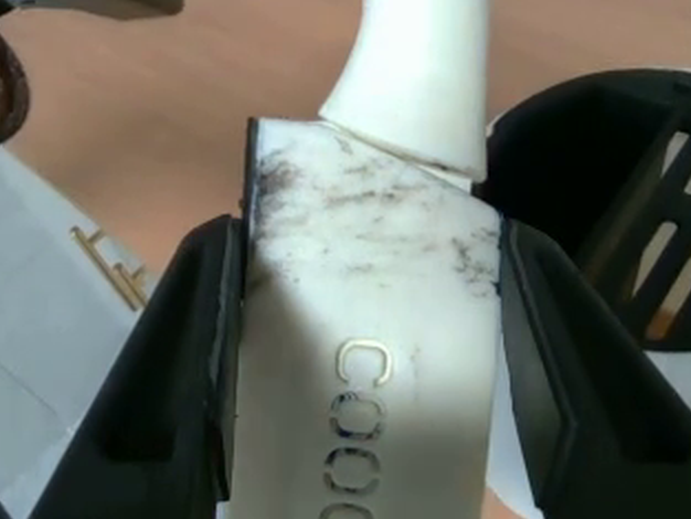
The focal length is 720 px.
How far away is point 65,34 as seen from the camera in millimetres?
925

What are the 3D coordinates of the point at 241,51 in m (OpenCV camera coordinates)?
(-0.115, -0.229, 0.797)

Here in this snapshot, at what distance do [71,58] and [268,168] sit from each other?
0.847m

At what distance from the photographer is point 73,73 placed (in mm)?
860

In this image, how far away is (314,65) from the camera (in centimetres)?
74.8

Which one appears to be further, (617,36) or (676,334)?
(617,36)

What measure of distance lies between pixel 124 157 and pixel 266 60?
0.601 feet

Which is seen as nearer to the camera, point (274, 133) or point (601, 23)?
point (274, 133)

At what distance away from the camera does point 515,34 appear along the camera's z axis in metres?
0.690

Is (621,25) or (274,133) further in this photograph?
(621,25)

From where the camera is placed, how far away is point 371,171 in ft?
0.440

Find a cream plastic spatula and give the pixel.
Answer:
(371, 442)

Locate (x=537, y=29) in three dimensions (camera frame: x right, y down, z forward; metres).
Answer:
(0.183, -0.219, 0.698)

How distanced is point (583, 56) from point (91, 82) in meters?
0.542

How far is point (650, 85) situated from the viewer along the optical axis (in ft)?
1.053

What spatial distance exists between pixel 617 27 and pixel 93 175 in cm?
52.1

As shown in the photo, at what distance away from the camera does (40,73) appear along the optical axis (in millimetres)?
872

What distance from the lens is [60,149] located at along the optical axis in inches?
30.14
